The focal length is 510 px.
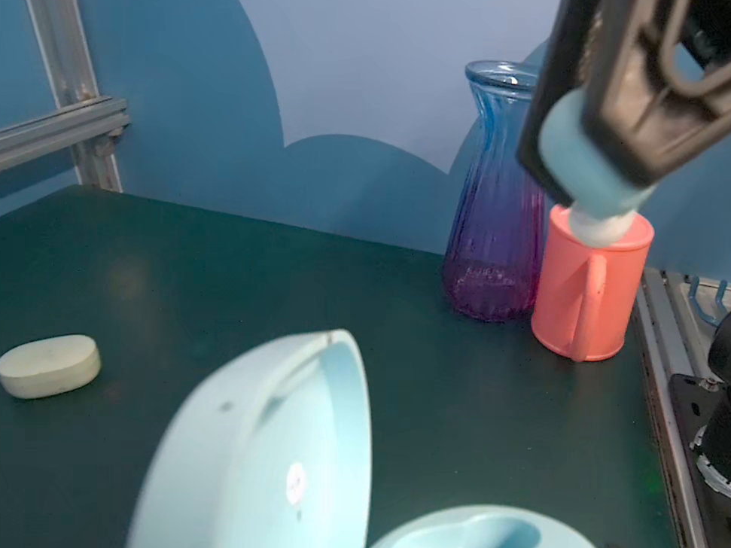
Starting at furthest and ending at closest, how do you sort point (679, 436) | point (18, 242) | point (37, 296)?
point (18, 242), point (37, 296), point (679, 436)

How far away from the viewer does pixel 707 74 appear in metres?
0.072

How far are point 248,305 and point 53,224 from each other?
27.6cm

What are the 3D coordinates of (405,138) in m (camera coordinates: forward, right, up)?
(0.633, 0.055, 0.154)

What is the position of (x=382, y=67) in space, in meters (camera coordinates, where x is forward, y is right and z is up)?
(0.601, 0.026, 0.221)

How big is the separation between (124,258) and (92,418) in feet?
0.734

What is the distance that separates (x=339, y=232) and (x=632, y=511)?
0.497 metres

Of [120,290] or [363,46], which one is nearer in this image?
[120,290]

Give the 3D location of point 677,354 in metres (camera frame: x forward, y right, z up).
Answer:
(0.462, 0.320, -0.078)

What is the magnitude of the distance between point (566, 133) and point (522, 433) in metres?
0.354

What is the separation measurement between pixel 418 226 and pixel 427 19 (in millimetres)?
234

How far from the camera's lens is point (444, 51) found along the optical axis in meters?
0.571

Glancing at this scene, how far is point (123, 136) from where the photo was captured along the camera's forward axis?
74.2 cm

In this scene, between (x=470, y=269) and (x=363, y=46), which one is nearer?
(x=470, y=269)

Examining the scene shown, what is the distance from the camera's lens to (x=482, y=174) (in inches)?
18.41

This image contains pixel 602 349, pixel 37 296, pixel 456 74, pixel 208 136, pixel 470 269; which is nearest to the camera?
pixel 602 349

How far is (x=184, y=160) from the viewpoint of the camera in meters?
0.735

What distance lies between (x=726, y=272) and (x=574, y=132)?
65.9cm

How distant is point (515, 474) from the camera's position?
357mm

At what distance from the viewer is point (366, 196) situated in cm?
68.4

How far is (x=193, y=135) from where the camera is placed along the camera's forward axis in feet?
2.341

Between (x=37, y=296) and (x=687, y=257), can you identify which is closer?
(x=37, y=296)

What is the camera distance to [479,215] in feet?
1.594
